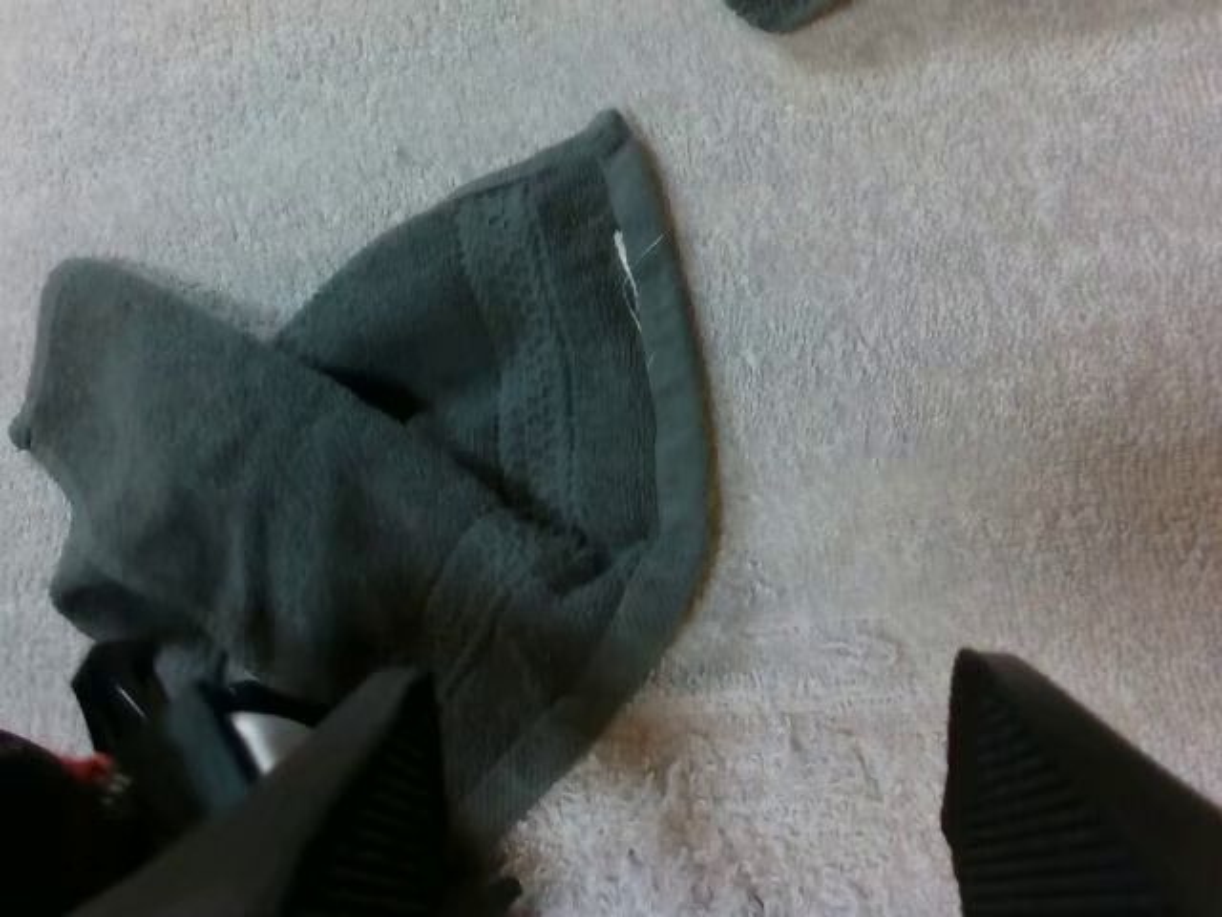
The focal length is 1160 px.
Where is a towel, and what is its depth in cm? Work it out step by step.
Location: (447, 478)
Endpoints: (325, 286), (476, 835)
Size in the image = √((476 - 325)² + (835 - 286)²) = 569 px
Actual size ≈ 18.5 cm
Depth = focal length × actual size / size in the image = 1160 × 18.5 / 569 = 37.7 cm
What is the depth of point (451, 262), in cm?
37.1
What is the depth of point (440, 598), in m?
0.365
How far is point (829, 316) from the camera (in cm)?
34.3
